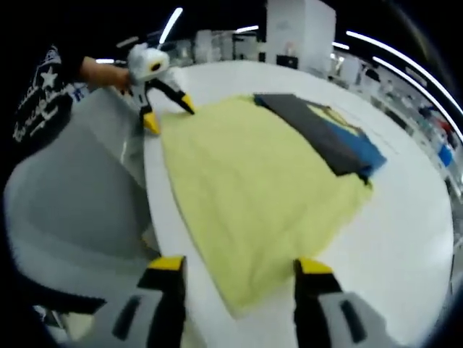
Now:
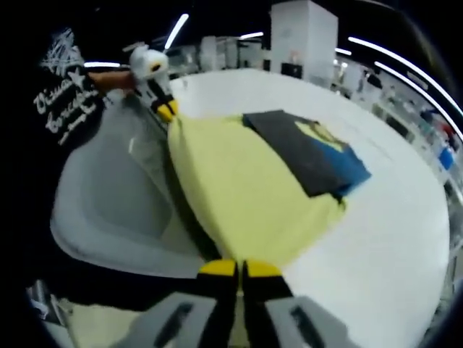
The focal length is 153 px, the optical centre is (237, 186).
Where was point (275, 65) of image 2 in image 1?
[271, 57]
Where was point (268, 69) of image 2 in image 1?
[263, 61]
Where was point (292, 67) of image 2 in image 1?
[288, 58]
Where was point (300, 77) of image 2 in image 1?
[297, 68]
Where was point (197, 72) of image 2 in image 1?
[192, 64]
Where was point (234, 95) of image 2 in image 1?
[221, 82]
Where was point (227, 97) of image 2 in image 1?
[212, 85]
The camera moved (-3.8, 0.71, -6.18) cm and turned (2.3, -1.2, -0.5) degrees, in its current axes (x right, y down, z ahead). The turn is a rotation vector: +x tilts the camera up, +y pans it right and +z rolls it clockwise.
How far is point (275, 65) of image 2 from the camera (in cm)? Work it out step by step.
Match in image 1: (271, 57)
Lens distortion: too large to triangulate
Depth by eye ≈ 244.5 cm
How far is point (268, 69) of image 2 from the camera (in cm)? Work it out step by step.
Match in image 1: (263, 61)
Lens distortion: too large to triangulate
Depth by eye ≈ 273.3 cm
